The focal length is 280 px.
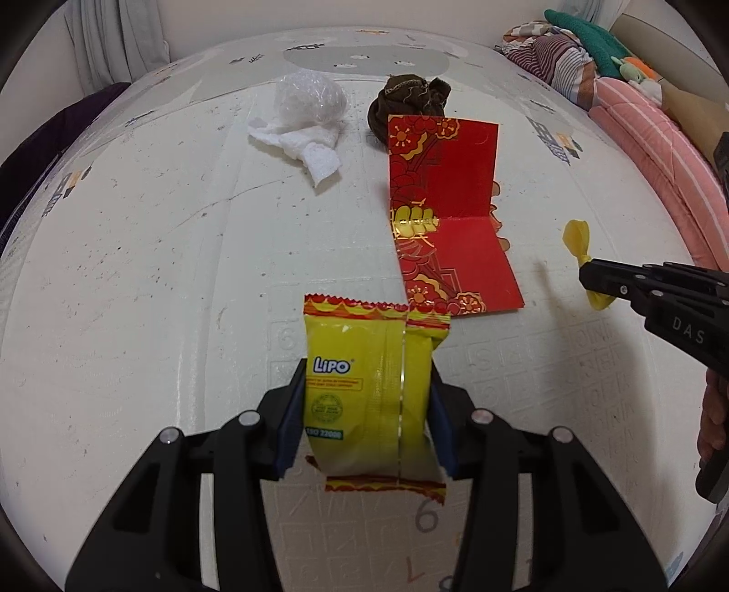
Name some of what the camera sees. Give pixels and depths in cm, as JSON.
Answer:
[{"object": "yellow snack wrapper", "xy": [365, 392], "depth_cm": 9.6}, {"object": "play mat", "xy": [137, 296], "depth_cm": 16.7}]

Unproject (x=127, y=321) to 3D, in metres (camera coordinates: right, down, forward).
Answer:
(-0.186, 0.020, 0.158)

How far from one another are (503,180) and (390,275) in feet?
0.57

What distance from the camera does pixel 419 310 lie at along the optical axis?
0.12 m

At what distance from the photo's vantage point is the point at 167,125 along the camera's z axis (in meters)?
0.27

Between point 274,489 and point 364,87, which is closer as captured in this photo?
point 274,489

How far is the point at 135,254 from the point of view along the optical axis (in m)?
0.18

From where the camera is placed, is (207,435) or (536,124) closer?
(207,435)

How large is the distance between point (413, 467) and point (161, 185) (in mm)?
324

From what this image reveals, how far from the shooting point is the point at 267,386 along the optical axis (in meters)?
0.15

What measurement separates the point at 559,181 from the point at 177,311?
0.41 meters

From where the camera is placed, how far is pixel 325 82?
198 millimetres

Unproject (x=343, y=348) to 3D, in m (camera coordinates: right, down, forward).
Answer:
(-0.009, 0.021, 0.107)

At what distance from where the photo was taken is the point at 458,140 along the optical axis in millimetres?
175

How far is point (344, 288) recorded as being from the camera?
0.18 meters

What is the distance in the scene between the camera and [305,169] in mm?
232

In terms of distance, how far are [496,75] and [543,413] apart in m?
0.73
